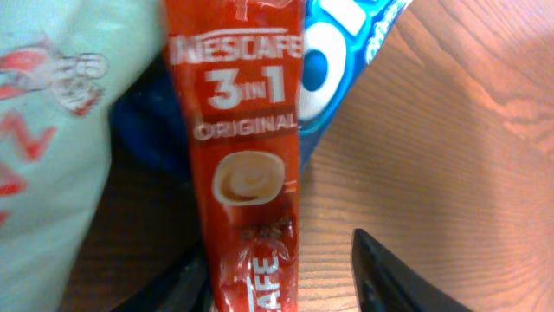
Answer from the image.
<question>Moving a pointer rightward across the image, is the blue pack at (349, 24) reached after the red snack bar wrapper at (237, 48)?</question>
<answer>yes</answer>
<question>If this image were rotated a full 360 degrees, on which side of the red snack bar wrapper at (237, 48) would the blue pack at (349, 24) be, left or right?</question>
<answer>right</answer>
<question>Of the statements the red snack bar wrapper at (237, 48) is nearer or the blue pack at (349, 24) is nearer, regarding closeness to the lens, which one is an error?</question>
<answer>the blue pack is nearer</answer>
